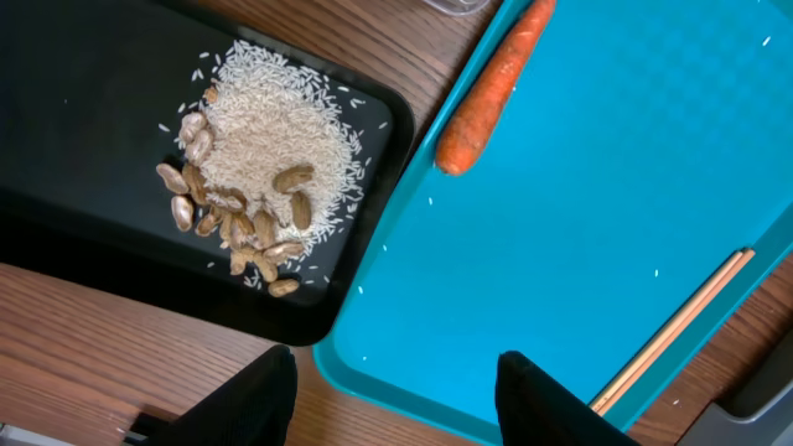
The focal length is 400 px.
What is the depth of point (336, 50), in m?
0.256
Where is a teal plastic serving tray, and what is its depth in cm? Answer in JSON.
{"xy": [540, 255], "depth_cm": 31.6}
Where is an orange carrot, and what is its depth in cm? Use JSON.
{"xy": [475, 119], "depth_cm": 25.4}
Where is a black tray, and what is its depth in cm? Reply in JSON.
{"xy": [100, 61], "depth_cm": 24.5}
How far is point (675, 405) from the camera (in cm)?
38.7
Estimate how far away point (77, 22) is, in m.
0.237
